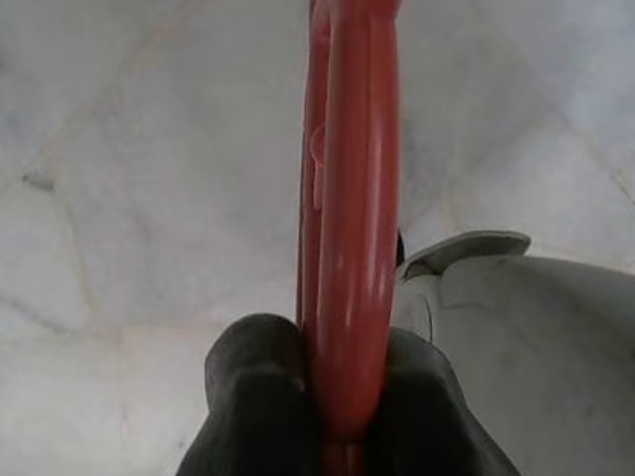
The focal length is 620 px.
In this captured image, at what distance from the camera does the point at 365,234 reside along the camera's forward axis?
67mm

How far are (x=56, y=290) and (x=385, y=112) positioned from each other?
0.611 m

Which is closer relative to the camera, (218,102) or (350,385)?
(350,385)

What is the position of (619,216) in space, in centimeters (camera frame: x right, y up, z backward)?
(30.9, 2.1, -66.0)

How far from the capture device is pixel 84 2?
602mm

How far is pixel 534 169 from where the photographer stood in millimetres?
647

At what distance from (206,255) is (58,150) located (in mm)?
181

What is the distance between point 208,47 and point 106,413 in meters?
0.388

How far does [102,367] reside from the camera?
0.617 meters

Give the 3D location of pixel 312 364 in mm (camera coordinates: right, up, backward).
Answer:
(-1, -15, -70)

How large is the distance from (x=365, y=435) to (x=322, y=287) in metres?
0.018

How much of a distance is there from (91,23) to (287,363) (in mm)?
617

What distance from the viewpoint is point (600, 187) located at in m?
0.657

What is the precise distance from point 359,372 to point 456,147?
0.594 meters

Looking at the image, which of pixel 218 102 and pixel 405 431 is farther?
pixel 218 102

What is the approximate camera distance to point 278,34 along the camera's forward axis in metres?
0.617

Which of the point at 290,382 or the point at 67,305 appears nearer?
the point at 290,382

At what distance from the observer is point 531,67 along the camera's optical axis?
64.4 centimetres

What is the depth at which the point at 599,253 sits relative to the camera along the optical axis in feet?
2.157

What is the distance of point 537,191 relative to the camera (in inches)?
25.53

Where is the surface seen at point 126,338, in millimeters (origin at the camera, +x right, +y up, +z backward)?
(-198, -105, -617)
